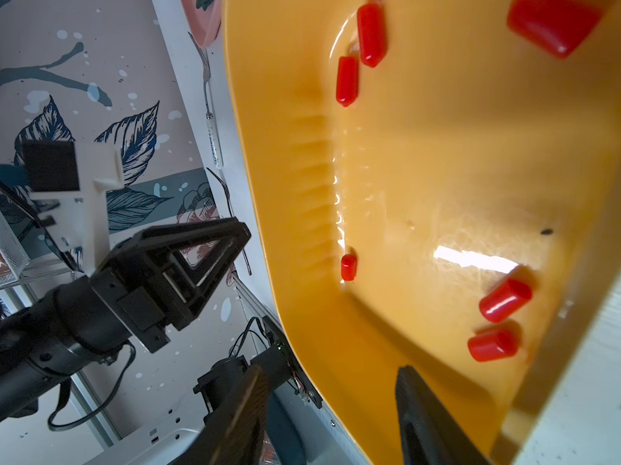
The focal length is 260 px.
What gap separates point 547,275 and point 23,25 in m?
0.75

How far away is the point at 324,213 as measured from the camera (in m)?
0.20

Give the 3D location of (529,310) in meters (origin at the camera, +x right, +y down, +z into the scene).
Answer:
(0.098, 0.033, 0.110)

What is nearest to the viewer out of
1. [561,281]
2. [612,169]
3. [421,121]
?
[612,169]

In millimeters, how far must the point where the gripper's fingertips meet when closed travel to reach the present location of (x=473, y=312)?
90

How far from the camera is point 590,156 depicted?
79 mm

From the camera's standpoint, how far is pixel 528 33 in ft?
0.27

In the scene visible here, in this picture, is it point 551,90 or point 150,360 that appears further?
point 150,360

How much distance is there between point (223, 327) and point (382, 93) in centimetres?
72.0

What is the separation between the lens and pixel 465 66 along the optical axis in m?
0.10

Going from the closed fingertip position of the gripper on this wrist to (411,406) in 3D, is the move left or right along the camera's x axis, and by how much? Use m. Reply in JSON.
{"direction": "right", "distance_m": 0.025}

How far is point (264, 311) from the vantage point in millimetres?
536

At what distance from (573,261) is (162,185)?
678mm

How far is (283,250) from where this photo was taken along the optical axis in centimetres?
19.5

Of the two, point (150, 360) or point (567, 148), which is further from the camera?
point (150, 360)

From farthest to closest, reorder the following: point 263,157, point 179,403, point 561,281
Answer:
point 179,403
point 263,157
point 561,281

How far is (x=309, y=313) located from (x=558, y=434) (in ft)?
0.53

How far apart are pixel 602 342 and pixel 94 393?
0.88 metres

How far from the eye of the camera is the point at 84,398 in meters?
0.63

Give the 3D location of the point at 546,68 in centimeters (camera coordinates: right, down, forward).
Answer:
(7.9, -5.1, 8.2)

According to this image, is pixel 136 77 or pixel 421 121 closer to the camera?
pixel 421 121

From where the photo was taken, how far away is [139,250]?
17.6 cm

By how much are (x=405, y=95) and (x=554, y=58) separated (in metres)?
0.06

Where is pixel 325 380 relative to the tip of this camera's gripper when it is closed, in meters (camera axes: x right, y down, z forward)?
(0.005, 0.052, 0.099)

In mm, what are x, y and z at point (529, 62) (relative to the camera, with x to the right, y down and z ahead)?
(76, -55, 85)

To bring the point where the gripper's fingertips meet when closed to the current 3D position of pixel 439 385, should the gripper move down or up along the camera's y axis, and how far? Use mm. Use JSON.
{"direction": "down", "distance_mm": 44}

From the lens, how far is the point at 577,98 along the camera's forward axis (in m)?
0.08
